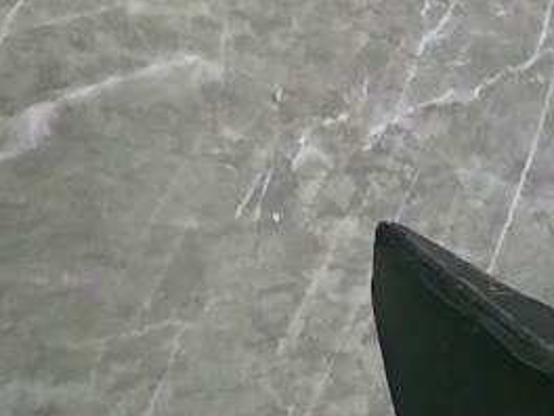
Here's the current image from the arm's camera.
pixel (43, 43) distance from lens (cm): 30.1
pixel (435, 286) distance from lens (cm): 12.0
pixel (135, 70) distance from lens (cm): 32.7
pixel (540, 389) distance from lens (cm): 8.8
